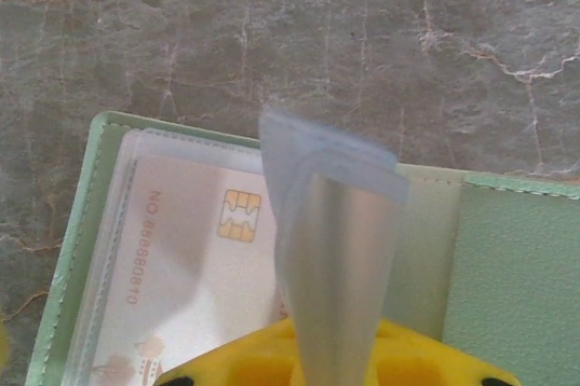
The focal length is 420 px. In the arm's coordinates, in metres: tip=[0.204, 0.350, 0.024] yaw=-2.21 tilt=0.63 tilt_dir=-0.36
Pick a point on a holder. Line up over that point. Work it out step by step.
Holder: pixel (558, 275)
Going straight down, the gripper lands at: (344, 325)
Gap right in the picture ≈ 0.050 m
Gap up in the picture ≈ 0.012 m
Picture right, in the arm's axes = (cos(yaw), sin(yaw)) = (cos(-2.21), sin(-2.21)) = (-0.597, -0.803)
Picture up, in the arm's axes = (-sin(yaw), cos(yaw)) = (0.803, -0.597)
Move = gap right * picture right + gap up * picture up = 0.050 * (-0.597, -0.803) + 0.012 * (0.803, -0.597) = (-0.020, -0.047) m
Goal = tip + move = (0.204, 0.350) + (-0.020, -0.047) = (0.184, 0.303) m
Length of the move = sqrt((-0.020)^2 + (-0.047)^2) = 0.051 m
Already lined up (within 0.02 m)? 0.051 >= 0.02, so no
